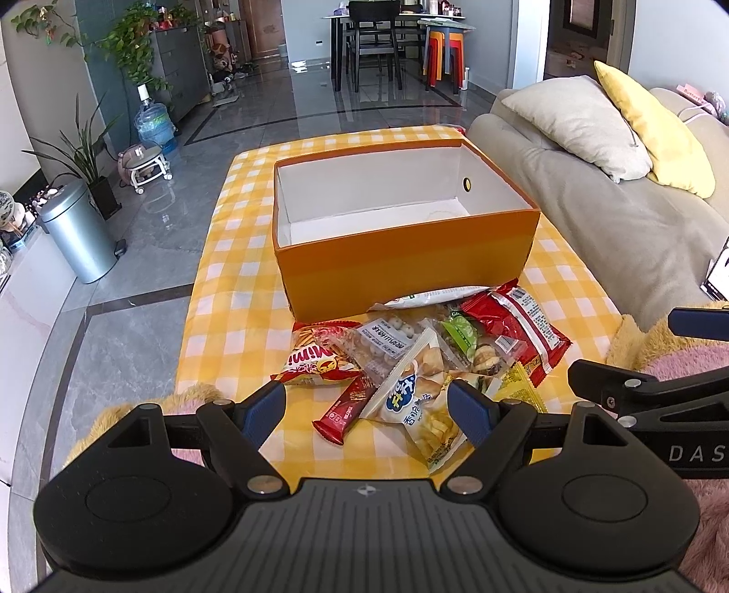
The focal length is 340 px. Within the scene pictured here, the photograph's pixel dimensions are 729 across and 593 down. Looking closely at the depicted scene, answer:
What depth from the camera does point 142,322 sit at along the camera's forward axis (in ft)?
3.095

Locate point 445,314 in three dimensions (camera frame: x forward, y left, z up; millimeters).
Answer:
(357, -85, -11)

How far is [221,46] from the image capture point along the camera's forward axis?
11.551 ft

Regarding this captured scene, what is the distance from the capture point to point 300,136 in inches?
73.98

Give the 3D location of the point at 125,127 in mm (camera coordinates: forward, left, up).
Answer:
(1821, 1805, 1332)

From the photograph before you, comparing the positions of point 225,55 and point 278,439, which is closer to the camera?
point 278,439

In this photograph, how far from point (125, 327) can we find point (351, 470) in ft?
3.393

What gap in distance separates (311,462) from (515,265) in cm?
32.4

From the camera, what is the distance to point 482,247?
36.1cm

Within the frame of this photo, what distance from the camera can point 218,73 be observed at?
11.442 ft

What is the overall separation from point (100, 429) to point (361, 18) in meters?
3.112

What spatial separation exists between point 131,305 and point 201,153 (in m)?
1.335

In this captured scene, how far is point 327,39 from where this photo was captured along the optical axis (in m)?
3.508

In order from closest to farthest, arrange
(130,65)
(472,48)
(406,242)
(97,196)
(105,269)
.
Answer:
(406,242) < (105,269) < (97,196) < (130,65) < (472,48)

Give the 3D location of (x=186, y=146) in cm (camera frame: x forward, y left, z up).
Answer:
(201.3, 129.5, 113.8)

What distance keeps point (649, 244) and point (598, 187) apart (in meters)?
0.195

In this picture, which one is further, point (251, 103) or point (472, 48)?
point (251, 103)

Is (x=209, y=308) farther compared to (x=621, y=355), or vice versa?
(x=209, y=308)

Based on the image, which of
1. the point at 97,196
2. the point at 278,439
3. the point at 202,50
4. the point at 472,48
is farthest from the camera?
the point at 202,50

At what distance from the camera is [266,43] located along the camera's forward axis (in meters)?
4.196

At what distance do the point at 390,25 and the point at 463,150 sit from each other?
2.756 m

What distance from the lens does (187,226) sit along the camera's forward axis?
4.210ft

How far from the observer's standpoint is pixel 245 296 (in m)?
0.425
